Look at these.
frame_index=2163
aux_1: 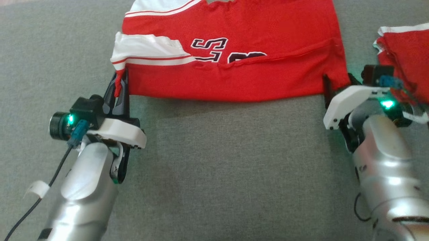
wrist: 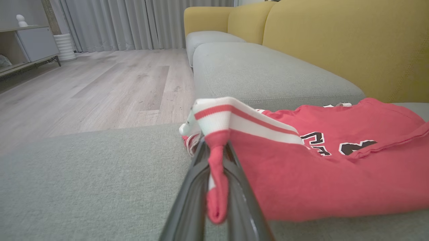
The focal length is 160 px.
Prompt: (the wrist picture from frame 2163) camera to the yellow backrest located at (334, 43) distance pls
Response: 70.9 centimetres or so.

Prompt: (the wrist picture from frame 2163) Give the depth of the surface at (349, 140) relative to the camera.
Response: I'd say 22.1 centimetres.

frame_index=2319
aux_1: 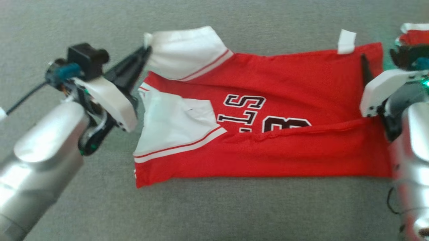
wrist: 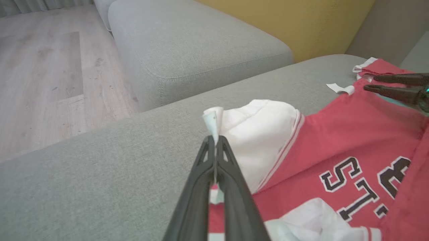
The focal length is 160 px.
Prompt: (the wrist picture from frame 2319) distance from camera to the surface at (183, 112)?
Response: Close to 27.7 centimetres.

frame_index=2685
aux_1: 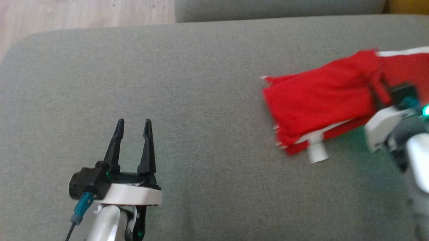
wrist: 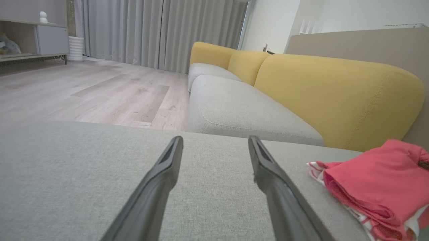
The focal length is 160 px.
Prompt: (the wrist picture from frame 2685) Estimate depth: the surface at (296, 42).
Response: 156.8 centimetres from the camera.

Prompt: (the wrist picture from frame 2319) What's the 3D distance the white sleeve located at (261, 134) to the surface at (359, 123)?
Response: Estimated: 20.4 centimetres.

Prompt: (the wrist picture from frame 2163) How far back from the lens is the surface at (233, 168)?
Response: Depth: 7.6 centimetres.

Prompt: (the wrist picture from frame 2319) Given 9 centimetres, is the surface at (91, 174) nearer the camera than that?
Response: no

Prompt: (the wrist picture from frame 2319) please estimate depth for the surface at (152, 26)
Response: Maybe 60.3 centimetres.

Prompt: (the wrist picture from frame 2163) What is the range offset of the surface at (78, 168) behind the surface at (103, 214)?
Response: About 5.3 centimetres further away.

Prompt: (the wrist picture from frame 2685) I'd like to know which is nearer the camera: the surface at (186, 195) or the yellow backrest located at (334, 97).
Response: The surface at (186, 195) is the nearer one.

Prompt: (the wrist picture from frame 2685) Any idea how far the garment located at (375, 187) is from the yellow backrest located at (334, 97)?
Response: ~62.6 centimetres

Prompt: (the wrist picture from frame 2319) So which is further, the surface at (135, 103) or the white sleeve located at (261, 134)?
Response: The surface at (135, 103) is further.

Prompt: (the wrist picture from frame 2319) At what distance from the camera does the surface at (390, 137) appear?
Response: About 22.5 centimetres from the camera.

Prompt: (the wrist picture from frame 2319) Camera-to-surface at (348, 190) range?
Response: Approximately 17.7 centimetres.

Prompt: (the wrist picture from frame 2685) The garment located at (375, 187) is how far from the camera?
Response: 23.7 centimetres.

